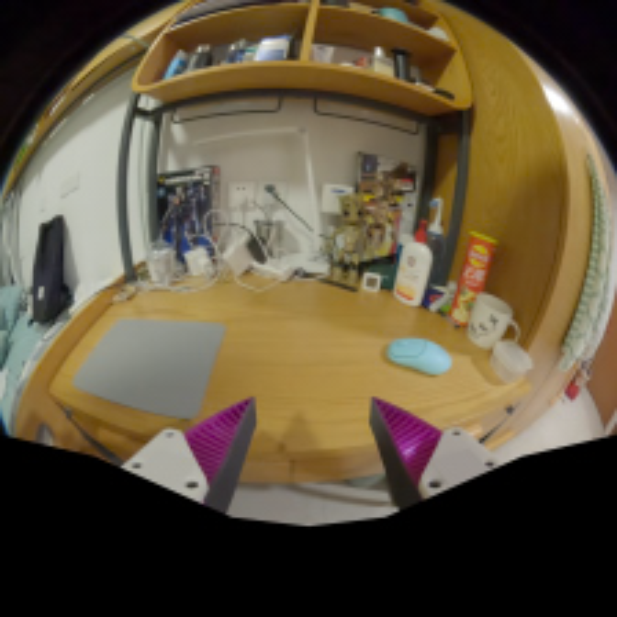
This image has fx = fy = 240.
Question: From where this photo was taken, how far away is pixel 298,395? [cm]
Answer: ~29.8 cm

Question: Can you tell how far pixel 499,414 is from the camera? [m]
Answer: ~0.291 m

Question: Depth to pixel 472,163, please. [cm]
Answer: ~43.1 cm

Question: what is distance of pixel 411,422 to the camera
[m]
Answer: ~0.110 m

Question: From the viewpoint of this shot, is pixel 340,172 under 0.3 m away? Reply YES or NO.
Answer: NO

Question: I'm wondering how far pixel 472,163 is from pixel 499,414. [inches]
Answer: ~23.4 in

